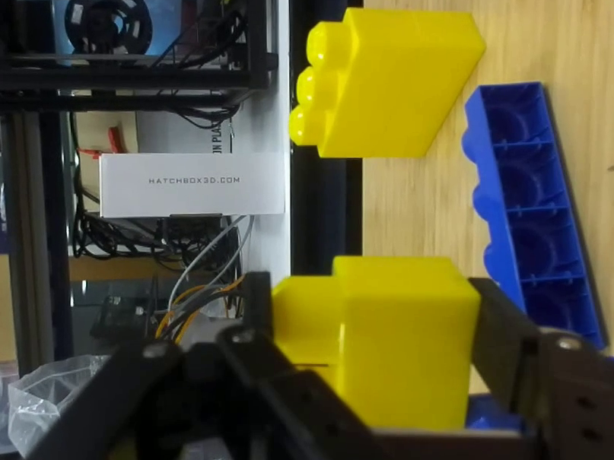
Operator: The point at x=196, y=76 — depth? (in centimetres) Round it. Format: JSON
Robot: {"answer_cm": 68}
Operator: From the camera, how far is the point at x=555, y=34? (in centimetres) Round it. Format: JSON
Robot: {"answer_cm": 28}
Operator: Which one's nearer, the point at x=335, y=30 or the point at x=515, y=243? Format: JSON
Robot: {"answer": "point at x=515, y=243"}
